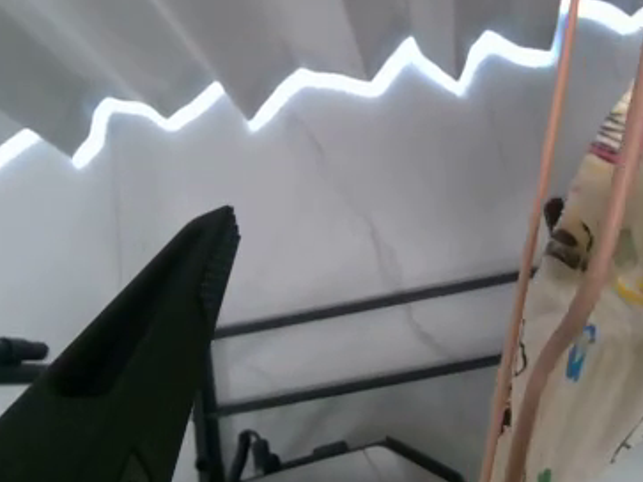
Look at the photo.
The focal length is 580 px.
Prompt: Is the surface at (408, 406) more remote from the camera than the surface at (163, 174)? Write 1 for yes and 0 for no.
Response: 0

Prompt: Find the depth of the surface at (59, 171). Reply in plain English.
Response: The surface at (59, 171) lies at roughly 51.2 inches from the camera.

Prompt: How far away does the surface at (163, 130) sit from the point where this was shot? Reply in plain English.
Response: By my estimate, the surface at (163, 130) is 50.2 inches from the camera.

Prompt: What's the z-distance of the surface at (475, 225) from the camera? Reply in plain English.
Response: The surface at (475, 225) has a depth from the camera of 42.8 inches.

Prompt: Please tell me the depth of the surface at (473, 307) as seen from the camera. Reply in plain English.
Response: In this image, the depth of the surface at (473, 307) is roughly 41.5 inches.

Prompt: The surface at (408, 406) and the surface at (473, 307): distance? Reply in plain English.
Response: Straight-line distance, the surface at (408, 406) to the surface at (473, 307): 8.6 inches.

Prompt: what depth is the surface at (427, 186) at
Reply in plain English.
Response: From the viewpoint of this photo, the surface at (427, 186) is 44.2 inches away.

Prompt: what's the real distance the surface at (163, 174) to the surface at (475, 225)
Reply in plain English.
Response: Going straight from the surface at (163, 174) to the surface at (475, 225) covers 25.7 inches.

